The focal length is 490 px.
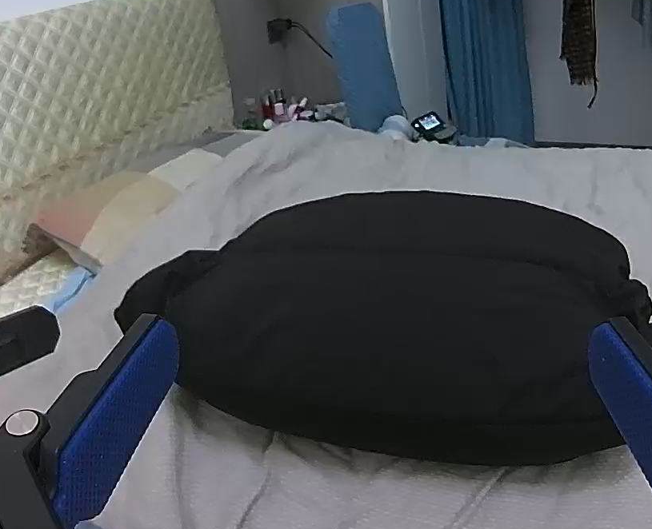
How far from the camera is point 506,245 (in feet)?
1.55

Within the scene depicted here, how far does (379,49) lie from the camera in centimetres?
149.4

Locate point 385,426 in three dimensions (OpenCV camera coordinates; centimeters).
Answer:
(4.7, 13.8, 40.0)

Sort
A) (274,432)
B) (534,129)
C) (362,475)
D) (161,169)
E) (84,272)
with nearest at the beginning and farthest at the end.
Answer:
(362,475) → (274,432) → (84,272) → (161,169) → (534,129)

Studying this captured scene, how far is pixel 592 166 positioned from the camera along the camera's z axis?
0.91 meters

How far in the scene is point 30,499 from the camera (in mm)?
62

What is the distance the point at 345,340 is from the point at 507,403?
14.3 centimetres

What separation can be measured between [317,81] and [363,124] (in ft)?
1.58

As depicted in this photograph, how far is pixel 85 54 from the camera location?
1.02 m

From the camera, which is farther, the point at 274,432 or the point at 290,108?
the point at 290,108

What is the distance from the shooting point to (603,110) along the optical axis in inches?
83.91

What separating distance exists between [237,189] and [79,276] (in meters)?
0.36

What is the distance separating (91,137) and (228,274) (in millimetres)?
805

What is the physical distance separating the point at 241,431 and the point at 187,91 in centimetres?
111.5

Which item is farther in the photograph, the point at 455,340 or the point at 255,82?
the point at 255,82

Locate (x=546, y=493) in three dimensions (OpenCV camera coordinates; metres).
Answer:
(0.184, 0.211, 0.370)

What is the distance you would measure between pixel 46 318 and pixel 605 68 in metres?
2.55

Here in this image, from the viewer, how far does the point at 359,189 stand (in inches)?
39.12

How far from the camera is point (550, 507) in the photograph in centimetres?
35.9

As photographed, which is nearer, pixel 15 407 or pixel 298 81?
pixel 15 407

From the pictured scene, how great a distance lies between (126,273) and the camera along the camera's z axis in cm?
78.8

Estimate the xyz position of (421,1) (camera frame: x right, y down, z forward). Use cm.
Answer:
(38.8, -109.2, 182.4)

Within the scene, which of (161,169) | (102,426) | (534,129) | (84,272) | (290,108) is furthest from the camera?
(534,129)
